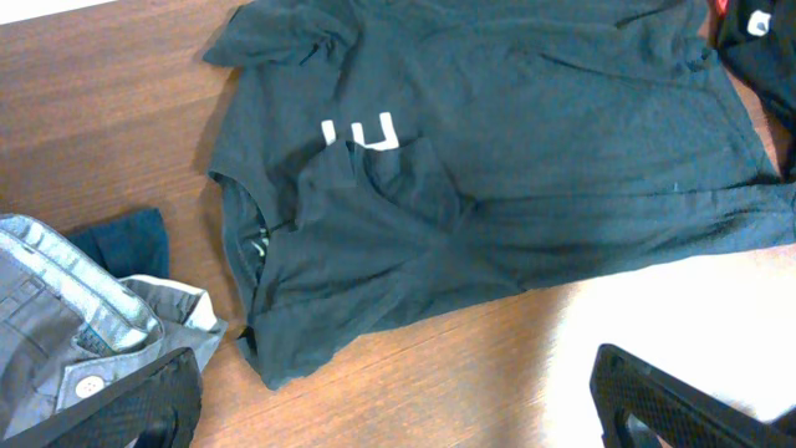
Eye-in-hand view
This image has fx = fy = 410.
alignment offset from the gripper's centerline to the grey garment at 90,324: 9.4 inches to the left, 5.2 inches down
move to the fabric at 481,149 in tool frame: 3.8 inches to the right, 2.2 inches down, 15.4 inches forward
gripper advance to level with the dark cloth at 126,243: 10.4 inches
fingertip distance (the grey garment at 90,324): 12.7 inches
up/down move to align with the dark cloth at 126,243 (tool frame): 4.4 inches down
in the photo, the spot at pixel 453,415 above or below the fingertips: below
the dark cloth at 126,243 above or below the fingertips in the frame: above
